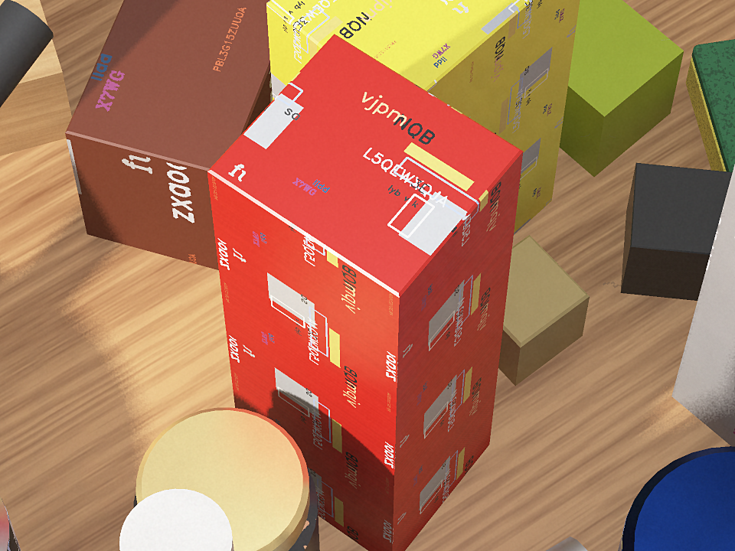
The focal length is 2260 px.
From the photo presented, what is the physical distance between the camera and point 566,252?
35.74 inches

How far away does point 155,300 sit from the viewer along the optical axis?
0.90m

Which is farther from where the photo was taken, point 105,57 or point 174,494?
point 105,57

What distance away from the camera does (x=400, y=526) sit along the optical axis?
2.679ft

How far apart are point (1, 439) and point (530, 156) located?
0.756ft

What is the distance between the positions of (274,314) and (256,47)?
16.8 cm

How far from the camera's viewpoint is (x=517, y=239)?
2.988 feet

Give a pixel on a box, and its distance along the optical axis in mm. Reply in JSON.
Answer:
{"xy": [367, 285], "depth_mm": 664}

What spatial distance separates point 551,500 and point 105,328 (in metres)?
0.19

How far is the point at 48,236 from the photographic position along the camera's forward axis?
0.91 meters

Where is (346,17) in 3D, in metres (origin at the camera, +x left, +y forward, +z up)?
(0.007, 0.760, 0.087)

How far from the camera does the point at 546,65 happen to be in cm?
81.4

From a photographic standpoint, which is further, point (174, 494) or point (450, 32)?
point (450, 32)

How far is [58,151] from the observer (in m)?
0.93

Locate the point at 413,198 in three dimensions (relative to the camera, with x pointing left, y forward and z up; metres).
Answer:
(-0.014, 0.671, 0.023)

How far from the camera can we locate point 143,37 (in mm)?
864

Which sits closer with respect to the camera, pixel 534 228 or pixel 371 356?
pixel 371 356

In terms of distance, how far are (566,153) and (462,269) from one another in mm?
245
